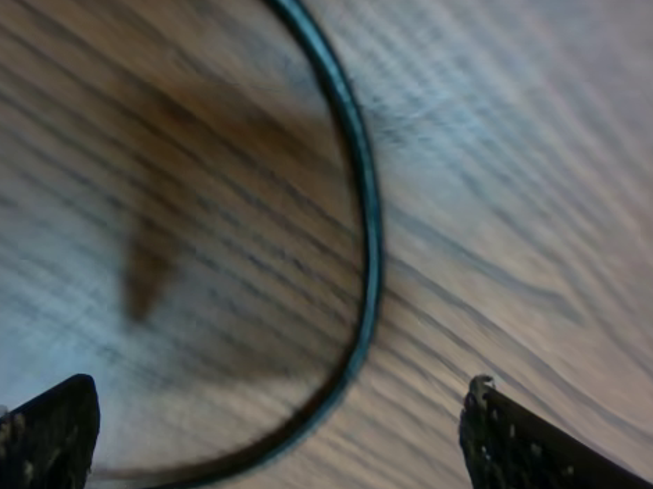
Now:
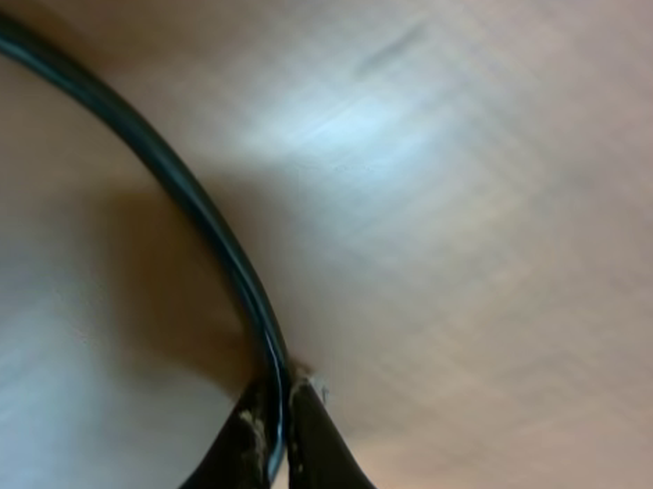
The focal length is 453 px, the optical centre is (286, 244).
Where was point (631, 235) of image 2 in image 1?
out of view
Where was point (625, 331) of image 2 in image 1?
out of view
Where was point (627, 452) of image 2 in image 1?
out of view
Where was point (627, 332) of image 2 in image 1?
out of view
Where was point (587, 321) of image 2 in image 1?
out of view
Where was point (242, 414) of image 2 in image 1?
on the gripper
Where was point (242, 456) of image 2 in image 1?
on the gripper
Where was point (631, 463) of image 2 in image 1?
out of view
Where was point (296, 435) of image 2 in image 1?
on the gripper
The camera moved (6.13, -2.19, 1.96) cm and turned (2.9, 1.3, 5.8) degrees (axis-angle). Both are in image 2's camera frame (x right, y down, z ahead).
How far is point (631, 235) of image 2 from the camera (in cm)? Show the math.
Match in image 1: out of view, so can't triangulate
Estimated depth ≈ 9.8 cm
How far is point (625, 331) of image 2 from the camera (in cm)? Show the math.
Match in image 1: out of view, so can't triangulate
Estimated depth ≈ 10.9 cm
